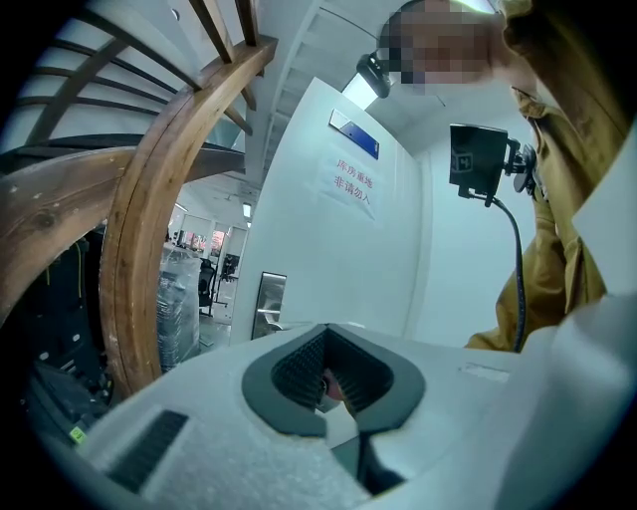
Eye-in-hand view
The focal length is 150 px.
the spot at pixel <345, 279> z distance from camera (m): 0.53
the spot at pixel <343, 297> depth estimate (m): 0.53
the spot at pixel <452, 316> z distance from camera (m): 0.57
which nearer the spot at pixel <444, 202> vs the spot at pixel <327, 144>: spot at pixel <327, 144>
